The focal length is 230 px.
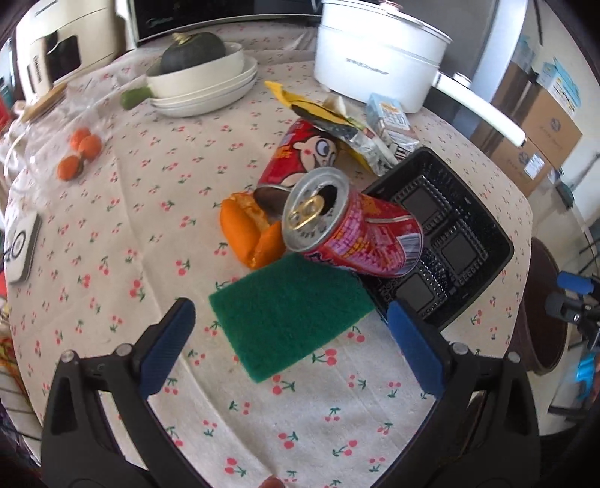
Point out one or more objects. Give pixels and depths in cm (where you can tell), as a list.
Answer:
- black plastic tray (446, 240): 15.8 cm
- white appliance (63, 48)
- small carton (389, 119): 23.5 cm
- dark squash (194, 52): 21.1 cm
- red drink can (351, 234): 10.1 cm

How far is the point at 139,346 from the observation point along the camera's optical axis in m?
0.06

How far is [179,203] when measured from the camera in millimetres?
194

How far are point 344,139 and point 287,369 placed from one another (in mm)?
182

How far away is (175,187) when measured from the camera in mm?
203

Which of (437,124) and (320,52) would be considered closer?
(320,52)

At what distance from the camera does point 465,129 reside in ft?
1.33

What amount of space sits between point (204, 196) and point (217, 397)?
6.59 inches

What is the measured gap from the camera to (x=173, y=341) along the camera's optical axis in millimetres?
80

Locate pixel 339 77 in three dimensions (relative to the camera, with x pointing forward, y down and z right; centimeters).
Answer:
(29.3, -24.7, 7.6)

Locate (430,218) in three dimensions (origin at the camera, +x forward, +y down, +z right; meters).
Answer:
(0.166, -0.014, 0.117)

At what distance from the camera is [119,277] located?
0.496 ft

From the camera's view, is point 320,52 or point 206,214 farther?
point 320,52

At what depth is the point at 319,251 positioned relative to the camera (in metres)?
0.11

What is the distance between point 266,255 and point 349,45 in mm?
318

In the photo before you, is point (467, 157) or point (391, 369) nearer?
point (391, 369)

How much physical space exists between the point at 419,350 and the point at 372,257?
0.05 meters

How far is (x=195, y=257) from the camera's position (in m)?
0.17
